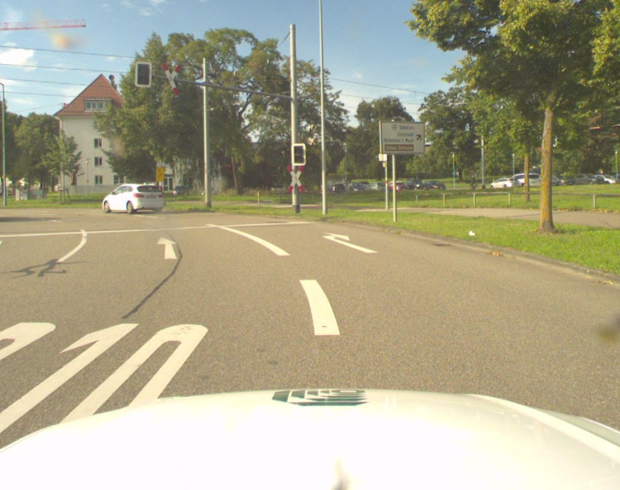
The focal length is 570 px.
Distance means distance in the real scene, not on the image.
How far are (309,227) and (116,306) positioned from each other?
1195 cm

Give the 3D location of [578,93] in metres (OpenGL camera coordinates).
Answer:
(7.24, 4.03, -14.90)

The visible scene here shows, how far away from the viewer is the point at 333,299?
23.9 ft

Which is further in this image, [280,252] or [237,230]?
[237,230]

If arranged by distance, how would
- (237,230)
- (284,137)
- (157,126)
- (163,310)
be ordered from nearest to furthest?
(163,310), (237,230), (157,126), (284,137)

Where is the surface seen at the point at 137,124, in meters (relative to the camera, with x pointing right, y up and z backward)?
(-11.01, 7.63, -35.48)

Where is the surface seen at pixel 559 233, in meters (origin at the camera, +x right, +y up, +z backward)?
(6.09, 0.32, -13.93)

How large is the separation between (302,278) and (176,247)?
537cm

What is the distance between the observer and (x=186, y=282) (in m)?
8.65

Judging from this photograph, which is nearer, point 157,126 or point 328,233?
point 328,233

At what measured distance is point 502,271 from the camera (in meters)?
9.17

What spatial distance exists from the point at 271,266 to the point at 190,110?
2871cm

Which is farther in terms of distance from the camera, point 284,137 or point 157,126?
point 284,137

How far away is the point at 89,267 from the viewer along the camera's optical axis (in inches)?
405

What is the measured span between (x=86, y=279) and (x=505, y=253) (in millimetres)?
7846

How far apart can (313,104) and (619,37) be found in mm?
43492

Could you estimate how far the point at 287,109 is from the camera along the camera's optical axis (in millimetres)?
48281

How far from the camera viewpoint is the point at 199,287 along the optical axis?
26.9ft

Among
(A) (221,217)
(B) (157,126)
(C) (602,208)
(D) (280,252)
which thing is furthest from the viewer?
(B) (157,126)

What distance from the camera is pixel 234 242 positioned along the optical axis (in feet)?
46.7

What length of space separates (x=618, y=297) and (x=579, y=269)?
1.99 m

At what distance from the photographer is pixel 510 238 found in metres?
13.0

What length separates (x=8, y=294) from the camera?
7775 mm
